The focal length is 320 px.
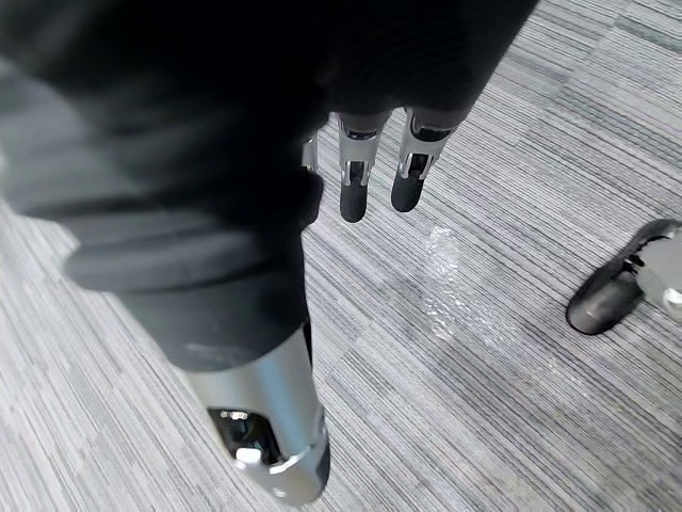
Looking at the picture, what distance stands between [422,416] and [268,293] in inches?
23.36

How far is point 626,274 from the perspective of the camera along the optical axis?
0.462 m

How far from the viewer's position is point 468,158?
0.599 metres

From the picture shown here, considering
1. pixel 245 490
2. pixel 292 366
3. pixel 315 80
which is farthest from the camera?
pixel 245 490

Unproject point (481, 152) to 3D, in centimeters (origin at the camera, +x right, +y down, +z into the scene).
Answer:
(27.2, -20.8, 59.1)

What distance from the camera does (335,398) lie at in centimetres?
64.8

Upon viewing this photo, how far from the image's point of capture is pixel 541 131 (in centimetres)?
55.9

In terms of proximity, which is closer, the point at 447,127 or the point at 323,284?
the point at 447,127

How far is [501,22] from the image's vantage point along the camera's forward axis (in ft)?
0.279

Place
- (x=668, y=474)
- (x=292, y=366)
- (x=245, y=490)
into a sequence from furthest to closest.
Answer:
(x=245, y=490) → (x=668, y=474) → (x=292, y=366)

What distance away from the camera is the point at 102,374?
0.883m

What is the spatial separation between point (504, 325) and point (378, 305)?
217 mm

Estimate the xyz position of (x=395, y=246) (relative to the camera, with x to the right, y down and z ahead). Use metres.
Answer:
(0.124, -0.038, 0.623)

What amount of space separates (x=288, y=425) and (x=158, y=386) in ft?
2.713

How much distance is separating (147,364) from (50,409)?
54.5 cm

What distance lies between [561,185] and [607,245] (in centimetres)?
12.0

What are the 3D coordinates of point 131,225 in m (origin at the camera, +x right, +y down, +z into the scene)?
(-0.039, -0.008, 0.064)

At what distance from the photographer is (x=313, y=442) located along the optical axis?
10.5cm

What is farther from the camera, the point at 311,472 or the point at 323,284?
the point at 323,284

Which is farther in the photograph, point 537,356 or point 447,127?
point 537,356

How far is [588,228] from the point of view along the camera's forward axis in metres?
0.516

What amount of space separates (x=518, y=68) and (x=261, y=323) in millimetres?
724

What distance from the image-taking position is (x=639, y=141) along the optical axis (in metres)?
0.506
